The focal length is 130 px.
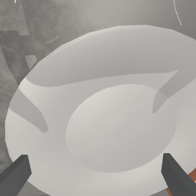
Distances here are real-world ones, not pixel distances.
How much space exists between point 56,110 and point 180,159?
0.17 meters

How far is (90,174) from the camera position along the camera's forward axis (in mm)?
174

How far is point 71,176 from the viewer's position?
166mm

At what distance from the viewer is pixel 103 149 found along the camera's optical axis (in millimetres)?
159

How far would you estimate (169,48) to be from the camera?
9.9 cm

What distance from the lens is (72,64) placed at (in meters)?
0.10

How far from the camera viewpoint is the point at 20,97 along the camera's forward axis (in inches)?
4.18

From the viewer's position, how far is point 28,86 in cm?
10.3

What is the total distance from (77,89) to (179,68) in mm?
89

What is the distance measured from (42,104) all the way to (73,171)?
99mm

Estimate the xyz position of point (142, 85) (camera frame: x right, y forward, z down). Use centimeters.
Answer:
(4.3, 12.5, -1.2)

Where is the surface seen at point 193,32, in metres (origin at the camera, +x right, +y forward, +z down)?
(0.082, 0.110, -0.057)

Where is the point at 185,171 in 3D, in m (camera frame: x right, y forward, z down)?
(0.119, 0.171, 0.099)

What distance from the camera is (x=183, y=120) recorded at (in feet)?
0.48

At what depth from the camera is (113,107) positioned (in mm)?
134
